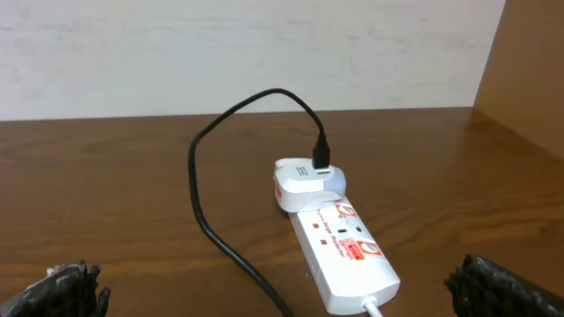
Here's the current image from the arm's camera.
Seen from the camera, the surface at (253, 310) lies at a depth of 28.0 cm.
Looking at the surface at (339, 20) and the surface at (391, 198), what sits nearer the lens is the surface at (391, 198).
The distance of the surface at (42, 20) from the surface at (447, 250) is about 59.3 cm.
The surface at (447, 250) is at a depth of 36.1 cm.
